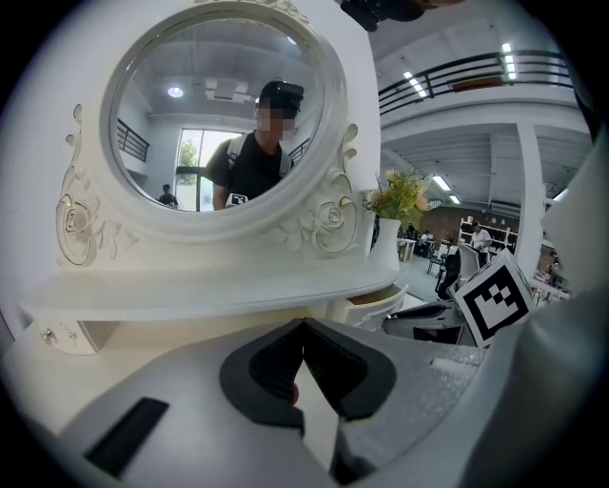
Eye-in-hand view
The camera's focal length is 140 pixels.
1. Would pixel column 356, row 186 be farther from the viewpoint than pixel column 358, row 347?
yes
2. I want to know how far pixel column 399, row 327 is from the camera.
162 millimetres
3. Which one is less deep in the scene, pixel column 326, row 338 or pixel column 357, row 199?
pixel column 326, row 338
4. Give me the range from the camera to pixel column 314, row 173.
254 millimetres
